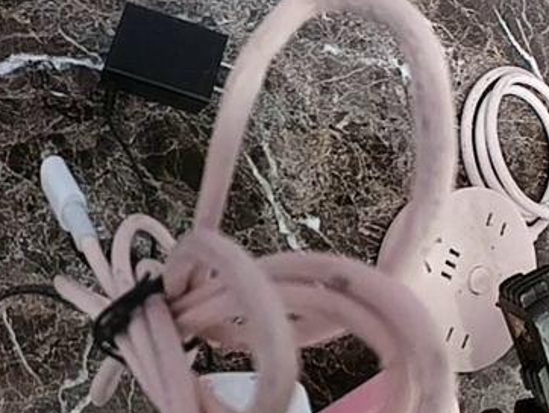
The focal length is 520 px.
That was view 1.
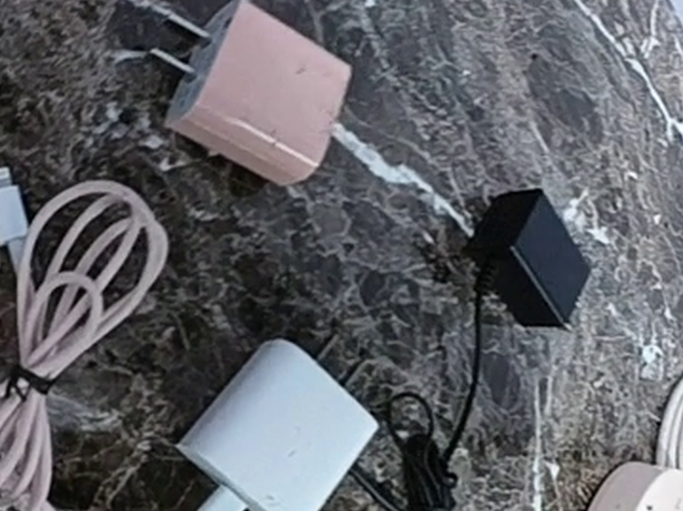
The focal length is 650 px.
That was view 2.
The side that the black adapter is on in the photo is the right.
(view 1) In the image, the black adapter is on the left.
